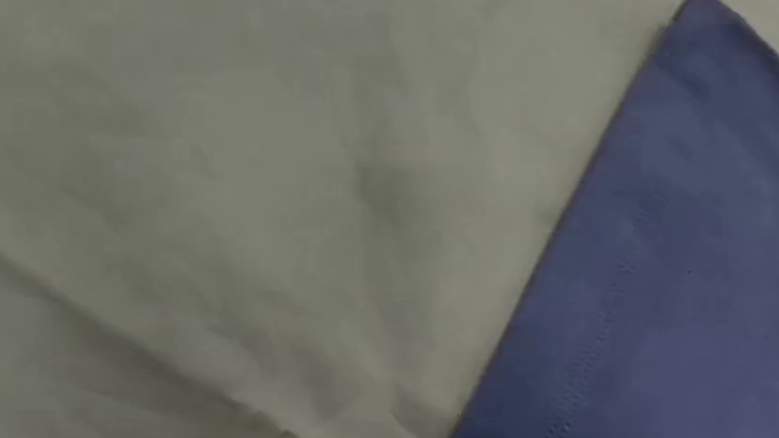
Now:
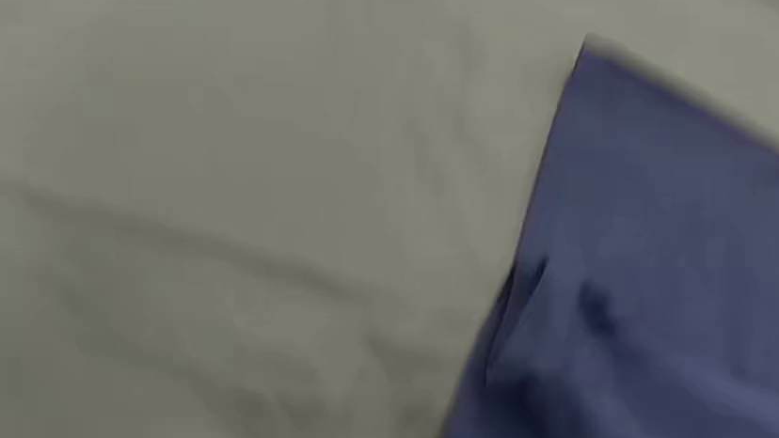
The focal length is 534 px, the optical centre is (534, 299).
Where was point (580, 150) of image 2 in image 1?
[646, 153]
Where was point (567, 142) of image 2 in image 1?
[630, 136]
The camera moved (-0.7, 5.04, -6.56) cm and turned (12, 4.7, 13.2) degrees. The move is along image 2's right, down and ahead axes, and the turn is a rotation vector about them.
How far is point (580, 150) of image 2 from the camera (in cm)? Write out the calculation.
Match in image 1: (646, 153)
Lens distortion: small
Corrected for the turn = (646, 153) rotated by (-12, -4.7, -13.2) degrees = (576, 253)
Disparity in y = 253 - 150 = 103 px
Pixels from centre = 253 - 299 = -46 px
Depth = (focal length * move down - pixels from centre * move ahead) / disparity = (534 * 5.04 - (-46) * (-6.56)) / 103 = (2691.36 - 301.76) / 103 = 2389.6 / 103 = 23.2 cm
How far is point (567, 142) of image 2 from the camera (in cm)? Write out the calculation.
Match in image 1: (630, 136)
Lens distortion: small
Corrected for the turn = (630, 136) rotated by (-12, -4.7, -13.2) degrees = (557, 241)
Disparity in y = 241 - 142 = 99 px
Pixels from centre = 241 - 299 = -58 px
Depth = (focal length * move down - pixels from centre * move ahead) / disparity = (534 * 5.04 - (-58) * (-6.56)) / 99 = (2691.36 - 380.48) / 99 = 2310.88 / 99 = 23.3 cm
